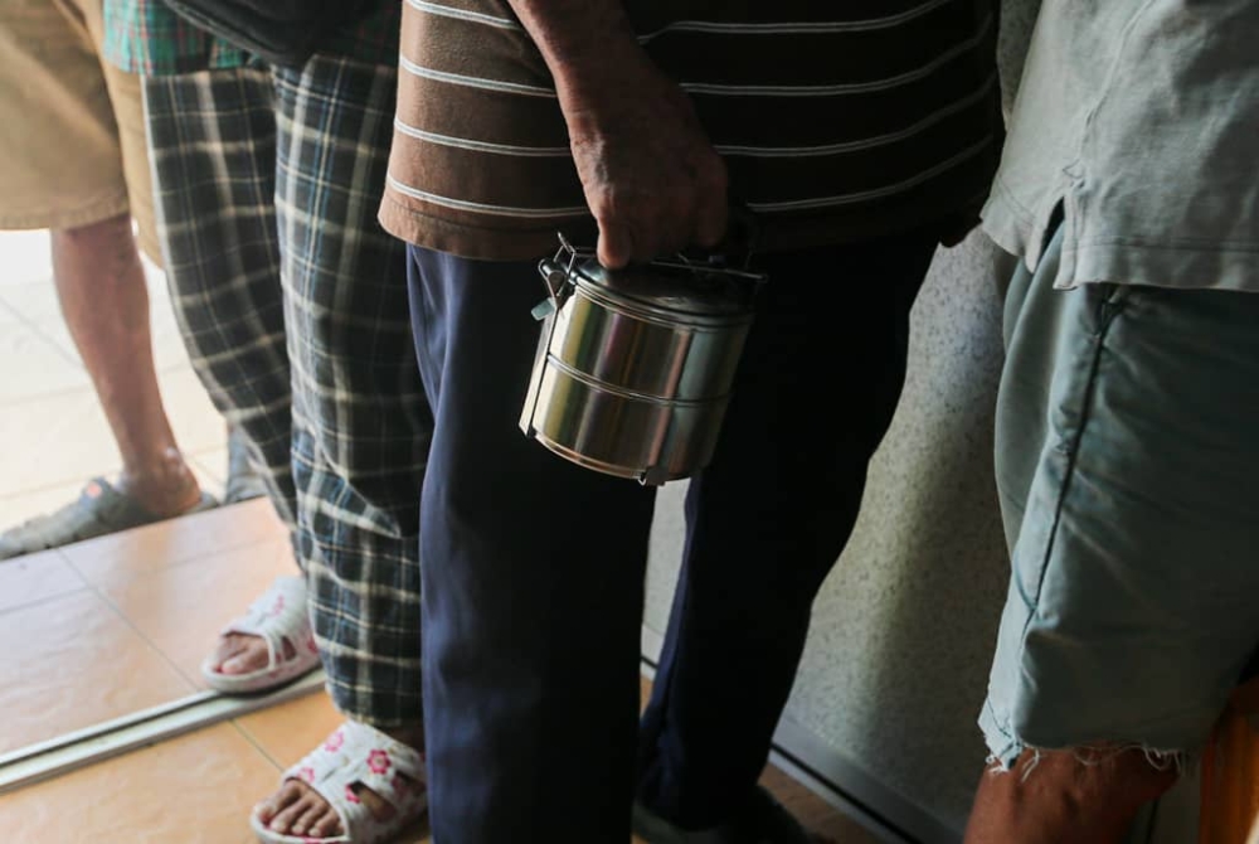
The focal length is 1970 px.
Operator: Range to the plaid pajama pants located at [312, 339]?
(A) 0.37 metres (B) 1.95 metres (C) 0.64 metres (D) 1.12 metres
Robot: (B) 1.95 metres
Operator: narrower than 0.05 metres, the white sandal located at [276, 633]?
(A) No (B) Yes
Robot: (A) No
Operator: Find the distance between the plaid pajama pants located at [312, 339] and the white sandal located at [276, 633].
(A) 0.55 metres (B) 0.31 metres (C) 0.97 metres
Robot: (A) 0.55 metres
